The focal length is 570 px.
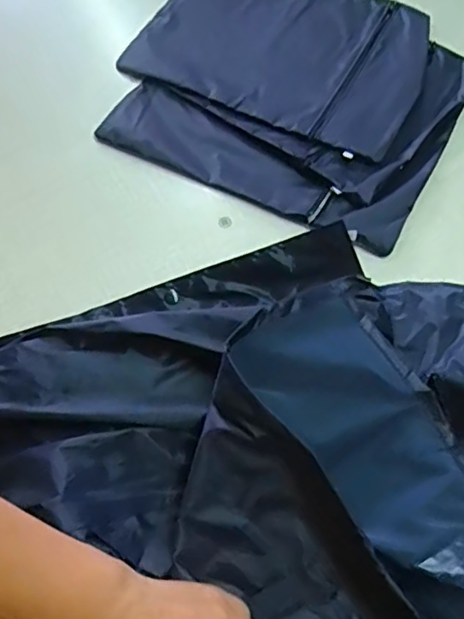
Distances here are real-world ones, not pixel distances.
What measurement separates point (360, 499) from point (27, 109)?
80.6 centimetres

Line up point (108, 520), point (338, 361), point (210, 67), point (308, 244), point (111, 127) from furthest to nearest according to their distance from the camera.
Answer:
point (210, 67) → point (111, 127) → point (308, 244) → point (338, 361) → point (108, 520)

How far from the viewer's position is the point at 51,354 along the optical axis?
0.461 meters

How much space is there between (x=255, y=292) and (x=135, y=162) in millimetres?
211

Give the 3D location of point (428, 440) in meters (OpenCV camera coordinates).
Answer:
(0.153, 0.102, 0.435)

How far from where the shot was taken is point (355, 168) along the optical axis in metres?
0.616

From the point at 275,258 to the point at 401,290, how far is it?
12.3cm

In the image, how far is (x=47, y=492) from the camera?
0.384m

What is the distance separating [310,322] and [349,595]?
212 mm

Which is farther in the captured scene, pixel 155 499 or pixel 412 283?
pixel 412 283

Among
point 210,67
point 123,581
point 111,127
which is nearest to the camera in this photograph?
point 123,581

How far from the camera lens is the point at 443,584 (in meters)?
0.371

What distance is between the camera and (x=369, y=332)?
481 mm

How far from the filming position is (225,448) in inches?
16.14

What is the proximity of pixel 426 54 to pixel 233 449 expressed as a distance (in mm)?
563

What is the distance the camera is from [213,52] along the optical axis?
0.720 metres

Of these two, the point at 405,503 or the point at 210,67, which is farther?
the point at 210,67

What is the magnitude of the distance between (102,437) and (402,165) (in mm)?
419

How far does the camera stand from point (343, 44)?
723mm

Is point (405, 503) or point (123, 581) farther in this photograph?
point (405, 503)

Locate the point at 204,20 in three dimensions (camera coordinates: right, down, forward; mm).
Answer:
(-34, -362, 744)

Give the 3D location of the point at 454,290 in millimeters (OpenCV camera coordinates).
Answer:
(208, -18, 531)

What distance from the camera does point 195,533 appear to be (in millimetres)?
408
